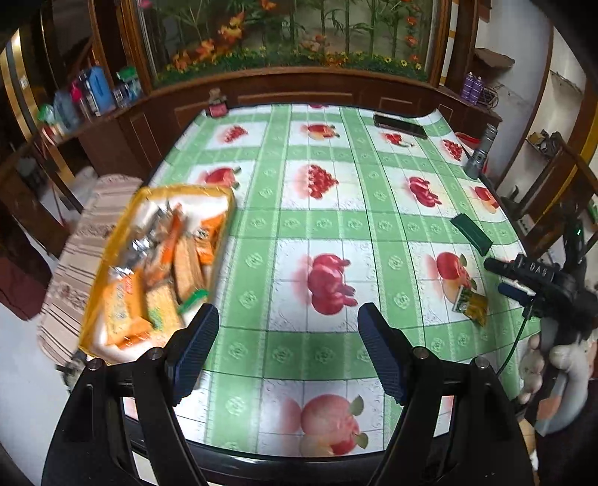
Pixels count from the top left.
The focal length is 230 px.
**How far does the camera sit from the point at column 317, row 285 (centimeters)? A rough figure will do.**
Estimated at 29 cm.

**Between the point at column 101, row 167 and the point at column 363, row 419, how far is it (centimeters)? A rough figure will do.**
Looks like 191 cm.

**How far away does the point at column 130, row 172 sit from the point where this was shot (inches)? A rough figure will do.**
It's roughly 51 in from the lens.

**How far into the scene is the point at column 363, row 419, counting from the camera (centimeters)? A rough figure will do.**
It's 19 cm away.

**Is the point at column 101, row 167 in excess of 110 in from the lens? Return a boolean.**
false

